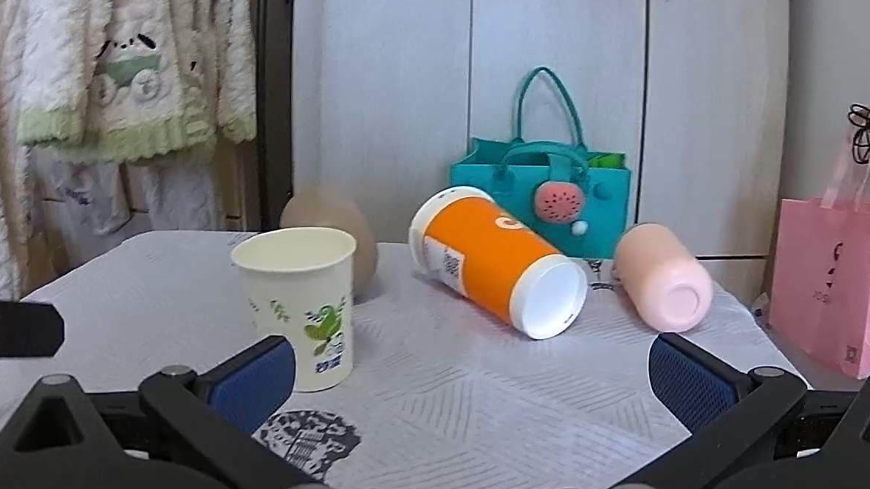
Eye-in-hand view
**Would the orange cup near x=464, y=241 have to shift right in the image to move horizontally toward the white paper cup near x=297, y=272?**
no

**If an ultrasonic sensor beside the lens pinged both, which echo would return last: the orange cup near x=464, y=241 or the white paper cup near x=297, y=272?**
the orange cup

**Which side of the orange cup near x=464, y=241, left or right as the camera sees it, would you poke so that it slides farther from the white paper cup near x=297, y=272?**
left

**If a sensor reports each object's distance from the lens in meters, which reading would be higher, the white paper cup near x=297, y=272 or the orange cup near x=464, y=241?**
the orange cup

